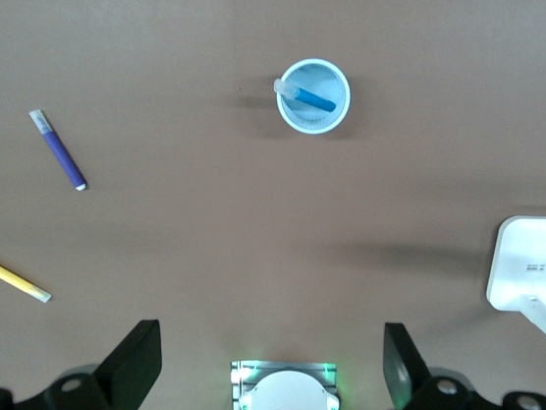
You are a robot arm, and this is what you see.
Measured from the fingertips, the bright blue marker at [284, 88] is 35.7 cm away.
